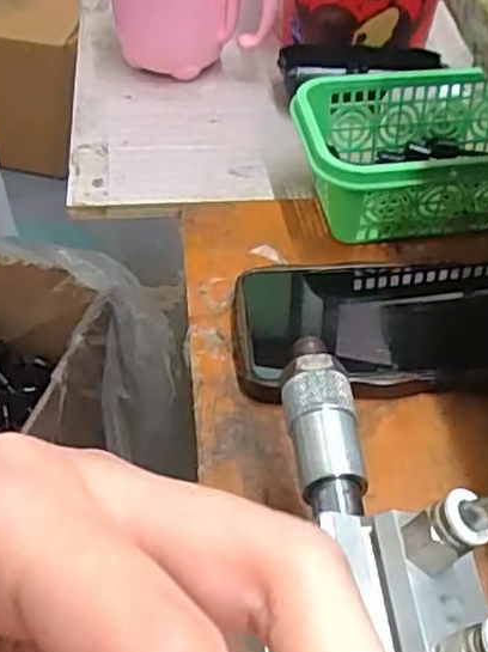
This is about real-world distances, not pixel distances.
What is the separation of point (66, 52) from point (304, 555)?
57.81 inches

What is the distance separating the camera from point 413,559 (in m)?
0.18

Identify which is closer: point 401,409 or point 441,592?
point 441,592

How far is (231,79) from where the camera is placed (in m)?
0.54

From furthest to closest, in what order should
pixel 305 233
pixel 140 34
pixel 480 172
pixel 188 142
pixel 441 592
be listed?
pixel 140 34
pixel 188 142
pixel 305 233
pixel 480 172
pixel 441 592

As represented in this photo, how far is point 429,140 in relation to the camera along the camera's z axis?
0.45 meters

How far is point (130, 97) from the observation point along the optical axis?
51.9cm

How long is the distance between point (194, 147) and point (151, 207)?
0.06 m

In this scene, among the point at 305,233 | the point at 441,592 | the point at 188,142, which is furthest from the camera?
the point at 188,142

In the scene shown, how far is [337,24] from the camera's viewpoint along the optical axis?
0.51 metres

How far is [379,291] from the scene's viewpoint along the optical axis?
0.43 metres

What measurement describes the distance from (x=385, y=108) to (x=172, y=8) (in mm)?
168

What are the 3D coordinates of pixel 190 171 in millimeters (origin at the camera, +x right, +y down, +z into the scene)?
(-31, -93, 461)

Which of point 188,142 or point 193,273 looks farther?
point 188,142

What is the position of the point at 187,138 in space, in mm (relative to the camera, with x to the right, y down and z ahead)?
(-35, -119, 487)

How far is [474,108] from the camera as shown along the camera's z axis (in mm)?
445

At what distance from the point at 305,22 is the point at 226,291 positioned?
241mm

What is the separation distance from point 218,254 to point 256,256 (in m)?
0.02

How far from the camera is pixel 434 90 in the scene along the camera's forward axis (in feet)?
1.43

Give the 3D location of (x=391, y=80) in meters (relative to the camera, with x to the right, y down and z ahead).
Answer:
(0.085, -0.140, 0.434)

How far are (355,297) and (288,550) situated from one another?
1.083 ft

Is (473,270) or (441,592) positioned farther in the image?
(473,270)

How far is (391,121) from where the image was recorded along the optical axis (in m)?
0.45
